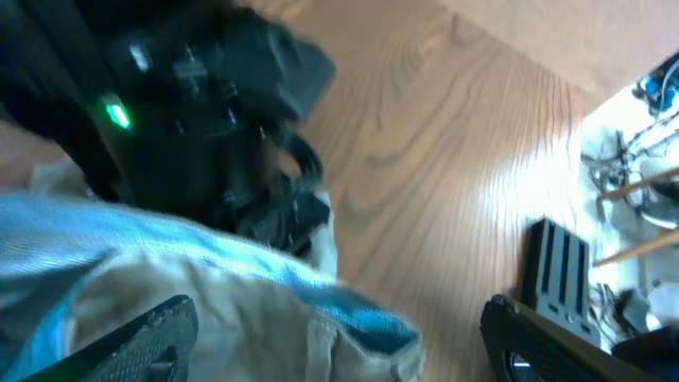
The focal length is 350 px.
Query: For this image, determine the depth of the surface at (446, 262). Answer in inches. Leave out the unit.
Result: 13.5
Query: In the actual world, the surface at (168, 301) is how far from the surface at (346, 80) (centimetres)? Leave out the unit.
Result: 38.7
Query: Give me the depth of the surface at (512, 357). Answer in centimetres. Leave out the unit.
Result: 8.1
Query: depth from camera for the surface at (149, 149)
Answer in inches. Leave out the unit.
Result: 3.7
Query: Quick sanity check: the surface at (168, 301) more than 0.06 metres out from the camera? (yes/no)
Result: yes
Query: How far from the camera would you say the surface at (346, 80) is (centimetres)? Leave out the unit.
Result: 43.0
